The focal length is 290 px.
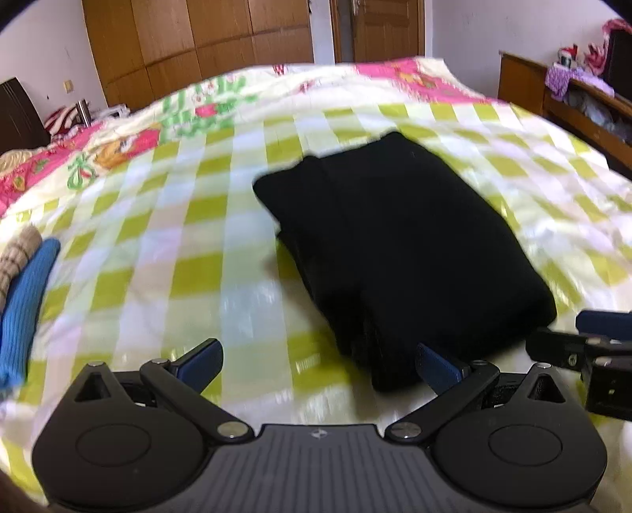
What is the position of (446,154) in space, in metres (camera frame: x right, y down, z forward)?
(0.184, -0.173, 0.375)

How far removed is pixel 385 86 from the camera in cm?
54.2

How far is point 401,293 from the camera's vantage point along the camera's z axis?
0.160 meters

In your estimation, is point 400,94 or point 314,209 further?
point 400,94

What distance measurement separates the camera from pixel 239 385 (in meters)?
0.200

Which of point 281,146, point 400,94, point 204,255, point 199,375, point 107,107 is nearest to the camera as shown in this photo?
point 199,375

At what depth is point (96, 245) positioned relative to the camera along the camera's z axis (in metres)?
0.325

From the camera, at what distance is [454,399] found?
0.226ft

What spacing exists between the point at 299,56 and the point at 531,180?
6.813 ft

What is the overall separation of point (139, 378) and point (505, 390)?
0.389 ft

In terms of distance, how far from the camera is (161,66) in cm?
151.6

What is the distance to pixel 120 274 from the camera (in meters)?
0.282

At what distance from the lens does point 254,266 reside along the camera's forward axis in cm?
28.0

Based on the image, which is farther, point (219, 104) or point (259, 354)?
point (219, 104)

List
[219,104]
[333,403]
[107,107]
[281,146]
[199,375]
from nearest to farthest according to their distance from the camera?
[199,375] < [333,403] < [281,146] < [219,104] < [107,107]

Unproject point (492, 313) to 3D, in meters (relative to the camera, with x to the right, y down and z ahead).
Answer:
(0.104, 0.025, 0.154)

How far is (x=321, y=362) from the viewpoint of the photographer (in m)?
0.210

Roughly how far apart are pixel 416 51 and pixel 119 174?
2882 millimetres

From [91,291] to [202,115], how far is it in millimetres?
577

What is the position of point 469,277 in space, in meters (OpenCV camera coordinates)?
(0.093, 0.003, 0.167)

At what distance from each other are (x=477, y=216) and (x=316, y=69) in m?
0.843

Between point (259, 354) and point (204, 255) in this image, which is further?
point (204, 255)

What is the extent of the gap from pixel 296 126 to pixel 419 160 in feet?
0.911
